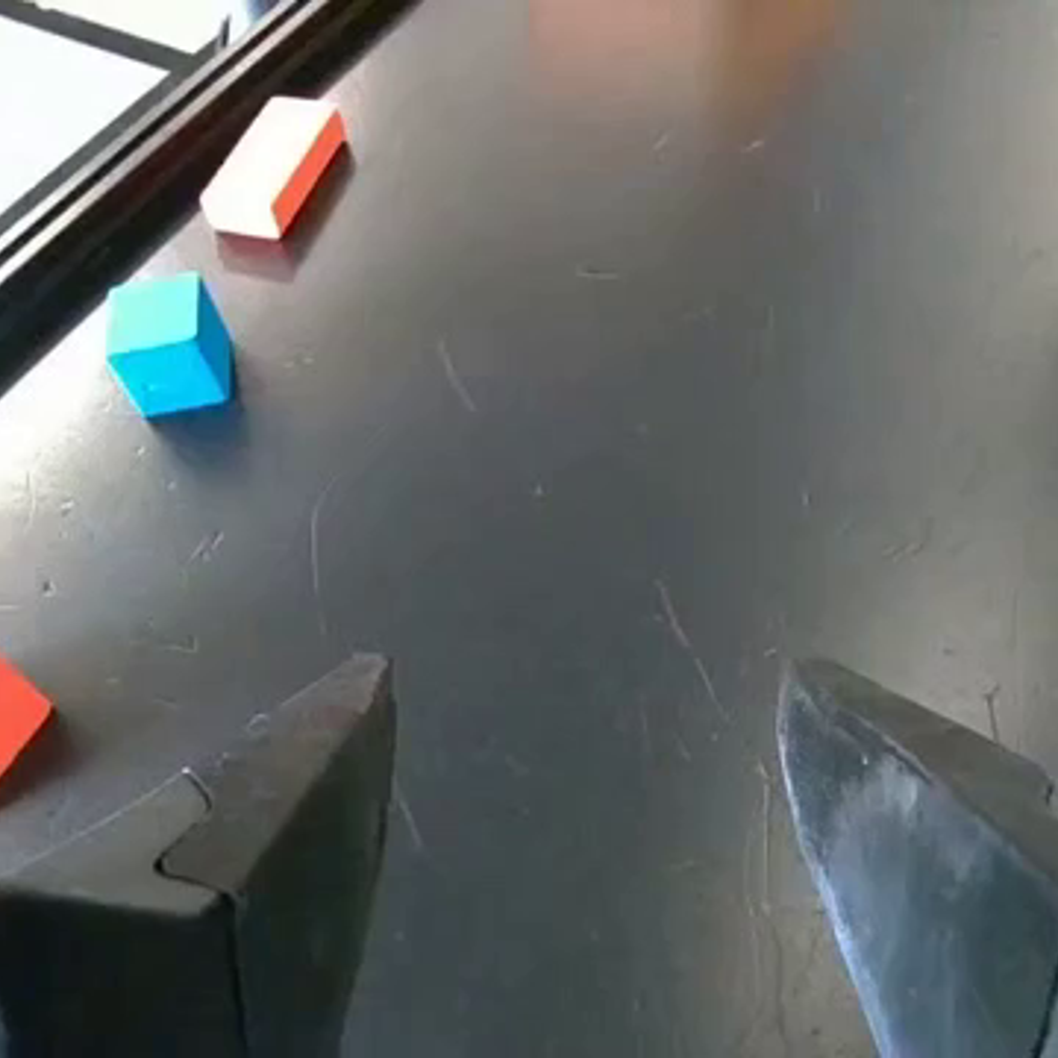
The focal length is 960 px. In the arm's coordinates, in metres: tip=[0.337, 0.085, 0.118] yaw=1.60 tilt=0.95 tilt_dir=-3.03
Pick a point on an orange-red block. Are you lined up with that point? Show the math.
Orange-red block: at (265, 177)
Spot straight below the gripper: (627, 937)
Gap right in the image ~ -0.112 m
Gap up in the image ~ 0.253 m
Image right, in the arm's axes = (cos(yaw), sin(yaw)) = (cos(1.60), sin(1.60)) = (-0.029, 1.000)
Image up, in the arm's axes = (-sin(yaw), cos(yaw)) = (-1.000, -0.029)
Move = gap right * image right + gap up * image up = -0.112 * (-0.029, 1.000) + 0.253 * (-1.000, -0.029) = (-0.250, -0.119) m
Goal = tip + move = (0.337, 0.085) + (-0.250, -0.119) = (0.087, -0.034) m
Distance to move = sqrt((-0.250)**2 + (-0.119)**2) = 0.277 m
Lined up (within 0.02 m)? 0.277 >= 0.02, so no
